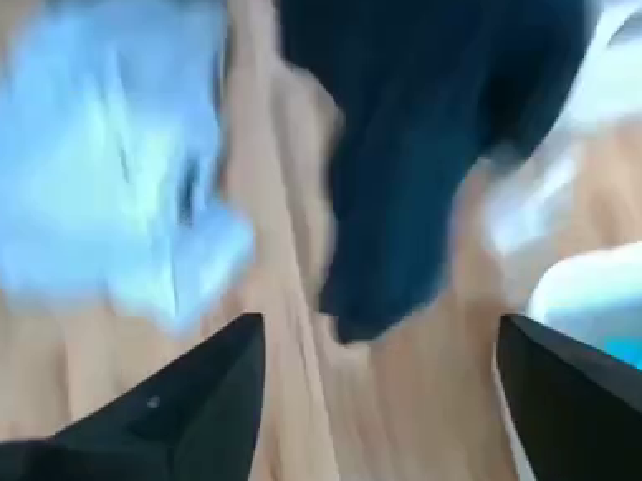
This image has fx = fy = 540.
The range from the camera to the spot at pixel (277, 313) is 481 millimetres.
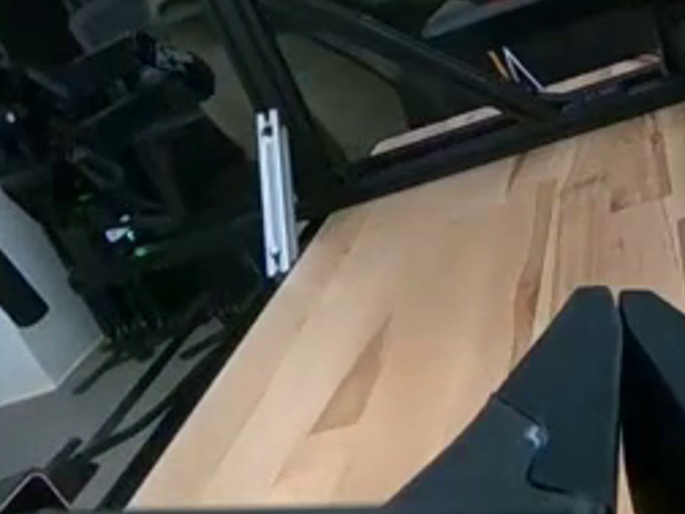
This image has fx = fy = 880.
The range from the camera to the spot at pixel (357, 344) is 576 millimetres.
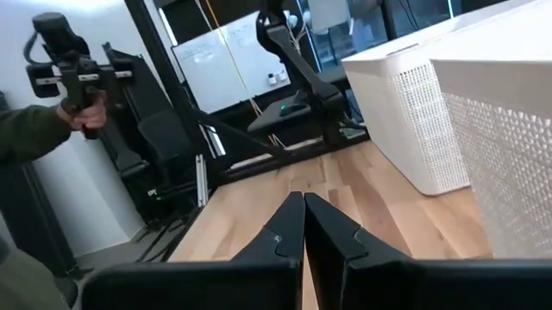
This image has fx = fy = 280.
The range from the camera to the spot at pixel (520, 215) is 155 millimetres.
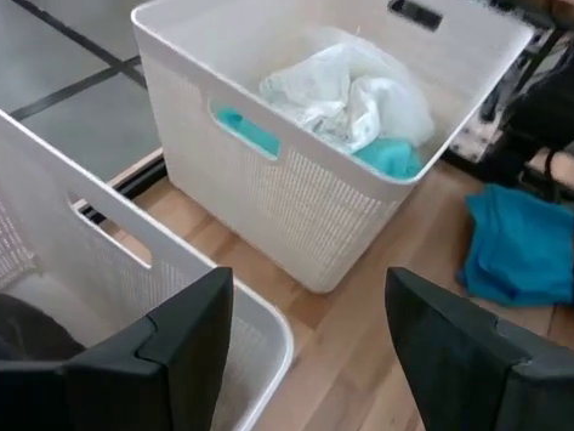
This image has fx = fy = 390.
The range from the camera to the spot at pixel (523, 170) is 621 millimetres.
